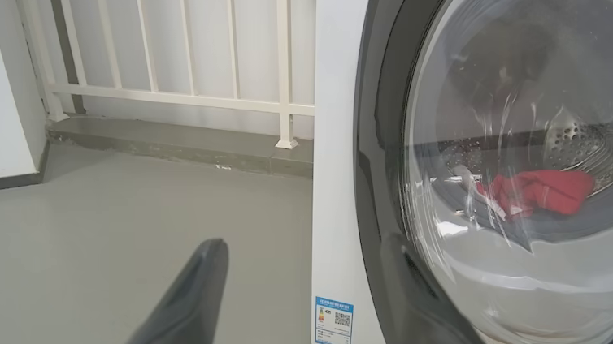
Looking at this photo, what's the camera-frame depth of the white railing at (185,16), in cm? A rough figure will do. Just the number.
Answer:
122
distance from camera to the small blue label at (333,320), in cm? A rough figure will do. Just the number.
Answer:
64
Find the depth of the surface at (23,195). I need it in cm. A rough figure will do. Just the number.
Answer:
121
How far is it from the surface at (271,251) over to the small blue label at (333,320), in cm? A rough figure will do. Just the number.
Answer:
35
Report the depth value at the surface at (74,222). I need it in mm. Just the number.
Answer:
1071
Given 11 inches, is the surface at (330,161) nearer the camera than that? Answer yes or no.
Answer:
No
